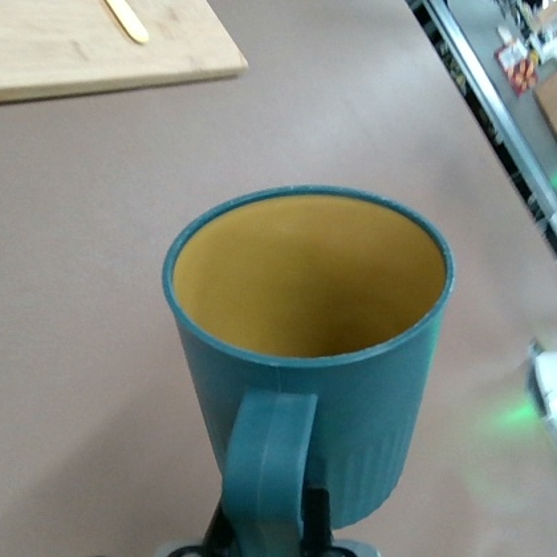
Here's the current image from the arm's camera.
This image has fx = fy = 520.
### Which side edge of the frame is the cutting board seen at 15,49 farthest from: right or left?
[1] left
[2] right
[2]

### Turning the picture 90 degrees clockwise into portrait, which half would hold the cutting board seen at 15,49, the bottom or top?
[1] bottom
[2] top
[2]

